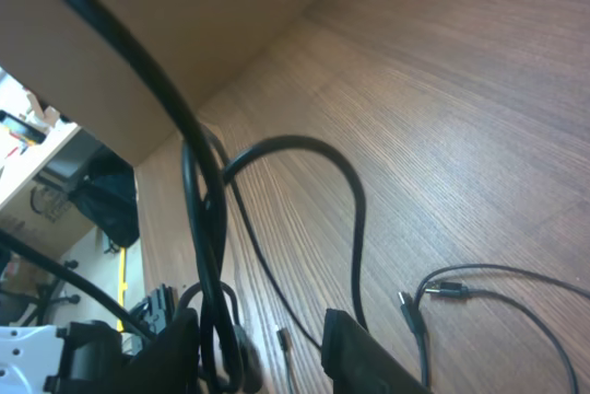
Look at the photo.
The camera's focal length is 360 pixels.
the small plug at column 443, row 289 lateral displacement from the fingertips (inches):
right by 6
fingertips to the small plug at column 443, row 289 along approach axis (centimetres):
19
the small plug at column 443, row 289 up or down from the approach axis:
down
